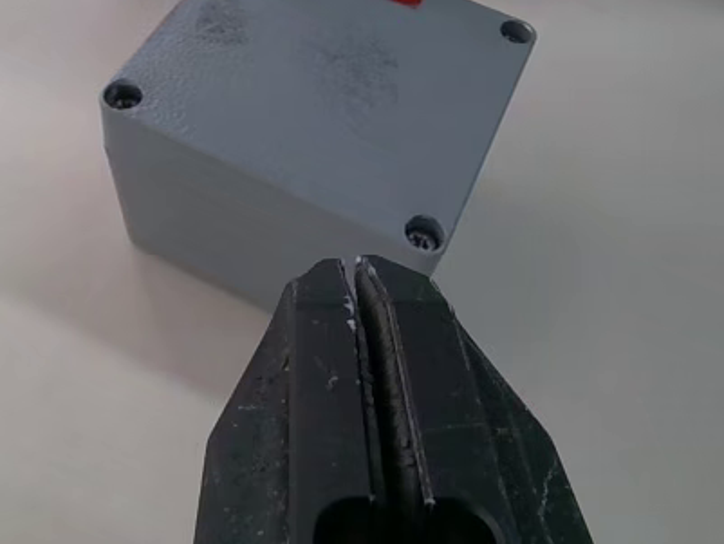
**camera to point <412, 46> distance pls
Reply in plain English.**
The z-distance from the camera to point <412, 46> is 0.14 metres.

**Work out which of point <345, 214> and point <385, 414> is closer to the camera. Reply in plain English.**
Out of point <345, 214> and point <385, 414>, closest to the camera is point <385, 414>.

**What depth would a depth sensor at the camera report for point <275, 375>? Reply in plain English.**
Relative to the camera, point <275, 375> sits at a depth of 0.07 metres.

